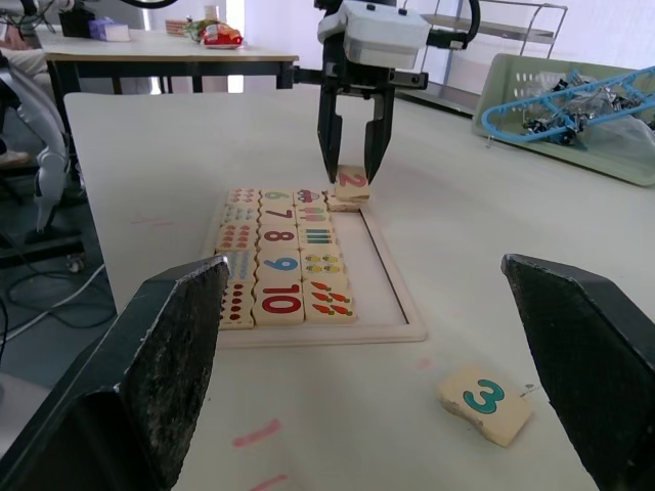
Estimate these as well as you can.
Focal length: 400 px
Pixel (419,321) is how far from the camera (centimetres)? 23.0cm.
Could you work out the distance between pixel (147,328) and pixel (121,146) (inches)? 18.6in.
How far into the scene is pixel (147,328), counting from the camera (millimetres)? 64mm.
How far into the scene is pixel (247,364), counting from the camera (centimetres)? 19.6cm.
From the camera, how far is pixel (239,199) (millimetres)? 345mm.
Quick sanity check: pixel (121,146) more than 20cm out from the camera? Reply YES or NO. YES.
